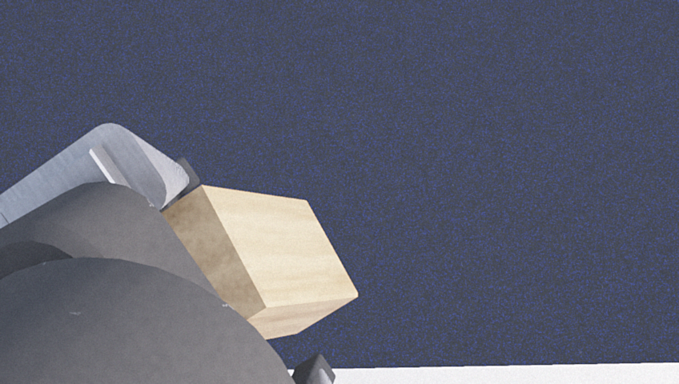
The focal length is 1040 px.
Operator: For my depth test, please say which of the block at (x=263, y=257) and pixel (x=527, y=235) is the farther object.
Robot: pixel (x=527, y=235)
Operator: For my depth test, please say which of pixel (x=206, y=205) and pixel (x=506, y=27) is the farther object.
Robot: pixel (x=506, y=27)
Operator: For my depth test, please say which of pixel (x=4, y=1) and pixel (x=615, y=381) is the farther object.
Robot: pixel (x=4, y=1)
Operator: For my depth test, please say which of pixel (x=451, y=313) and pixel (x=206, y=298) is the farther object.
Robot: pixel (x=451, y=313)
